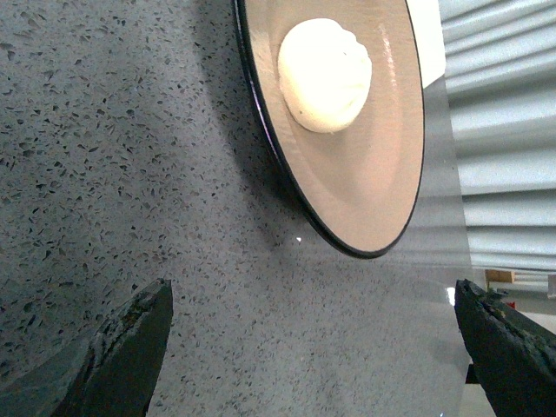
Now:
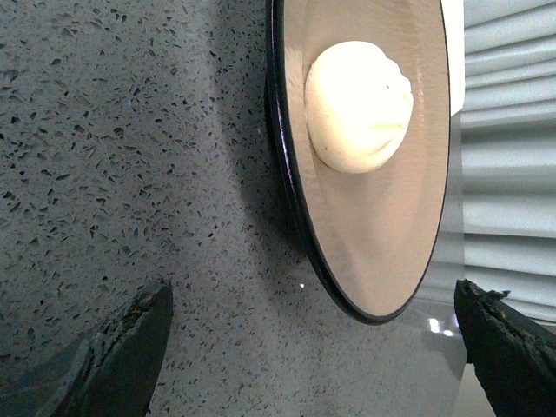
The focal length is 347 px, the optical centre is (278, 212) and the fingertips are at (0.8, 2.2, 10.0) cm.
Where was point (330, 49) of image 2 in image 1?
[294, 28]
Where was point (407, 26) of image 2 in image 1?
[369, 1]
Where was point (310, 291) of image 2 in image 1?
[307, 244]
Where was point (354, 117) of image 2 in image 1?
[320, 82]
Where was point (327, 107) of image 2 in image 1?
[295, 76]
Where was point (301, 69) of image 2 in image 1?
[268, 47]
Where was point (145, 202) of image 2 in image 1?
[157, 168]
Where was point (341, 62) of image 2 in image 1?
[304, 37]
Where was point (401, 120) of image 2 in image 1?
[361, 80]
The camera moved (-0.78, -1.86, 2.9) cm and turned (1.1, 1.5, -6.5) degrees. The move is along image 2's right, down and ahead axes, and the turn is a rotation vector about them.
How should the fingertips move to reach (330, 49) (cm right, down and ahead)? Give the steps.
Same point in image 1: (294, 28)
Lens distortion: small
Without the rotation = (294, 28) rotated by (-1.1, -1.5, 6.5) degrees = (305, 39)
Parallax in x = 305 - 330 = -25 px
Pixels from centre = 305 - 278 = 27 px
Depth = (focal length × move right - pixels from centre × move ahead) / parallax = (347 × (-0.78) - 27 × 2.9) / (-25) = (-270.66 - 78.3) / (-25) = -348.96 / (-25) = 14.0 cm
Right of the camera = (x - centre x) × depth / focal length = (330 - 278) × 14.0 / 347 = 2.1 cm
Down from the camera = (y - centre y) × depth / focal length = (49 - 212) × 14.0 / 347 = -6.6 cm
Offset = (right, down, depth) - fingertips = (2.1, -6.6, 14.0) - (0.8, 2.2, 10.0) = (1.3, -8.8, 4.0) cm
Between the fingers? no
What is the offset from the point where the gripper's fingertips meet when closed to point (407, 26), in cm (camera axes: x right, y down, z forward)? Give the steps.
Same point in image 1: (369, 1)
Lens distortion: small
Without the rotation = (369, 1) rotated by (-1.1, -1.5, 6.5) degrees = (381, 22)
Parallax in x = 381 - 407 = -26 px
Pixels from centre = 381 - 278 = 103 px
Depth = (focal length × move right - pixels from centre × move ahead) / parallax = (347 × (-0.78) - 103 × 2.9) / (-26) = (-270.66 - 298.7) / (-26) = -569.36 / (-26) = 21.9 cm
Right of the camera ≈ 8.3 cm
Down from the camera ≈ -11.9 cm
Offset = (right, down, depth) - fingertips = (8.3, -11.9, 21.9) - (0.8, 2.2, 10.0) = (7.5, -14.1, 11.9) cm
Between the fingers? no
